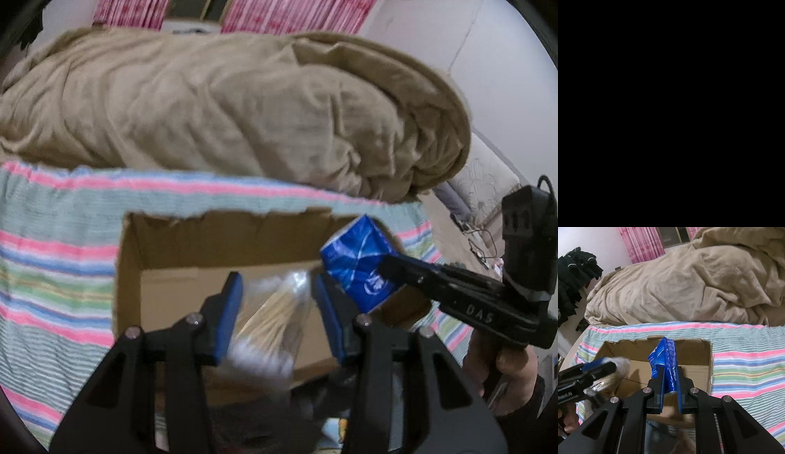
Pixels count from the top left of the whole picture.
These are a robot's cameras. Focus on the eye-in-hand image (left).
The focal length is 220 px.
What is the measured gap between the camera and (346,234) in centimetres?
17.7

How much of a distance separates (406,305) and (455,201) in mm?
1093

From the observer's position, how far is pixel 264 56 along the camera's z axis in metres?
0.349

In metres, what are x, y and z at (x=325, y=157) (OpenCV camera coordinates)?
(0.068, -0.100, 0.292)

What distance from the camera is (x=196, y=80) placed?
0.237m

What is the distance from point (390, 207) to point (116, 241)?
44.4 cm

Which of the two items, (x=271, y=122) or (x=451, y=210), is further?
(x=451, y=210)

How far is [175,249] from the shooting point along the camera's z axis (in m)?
0.160

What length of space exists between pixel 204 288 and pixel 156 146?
19.7cm

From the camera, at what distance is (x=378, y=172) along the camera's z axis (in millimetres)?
372

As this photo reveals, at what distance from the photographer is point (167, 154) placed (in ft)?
0.804

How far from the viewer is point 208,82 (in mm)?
238

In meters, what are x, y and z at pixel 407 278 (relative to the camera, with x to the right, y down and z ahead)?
(0.100, 0.041, 0.142)

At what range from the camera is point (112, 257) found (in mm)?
155

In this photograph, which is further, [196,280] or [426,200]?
[426,200]

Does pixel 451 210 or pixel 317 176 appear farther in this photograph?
pixel 451 210

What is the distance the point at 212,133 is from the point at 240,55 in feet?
0.732

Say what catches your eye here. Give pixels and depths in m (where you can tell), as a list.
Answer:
- open cardboard box (181, 244): 0.159 m
- bunched tan blanket (226, 104): 0.242 m
- pack (359, 258): 0.169 m
- striped cloth (52, 262)
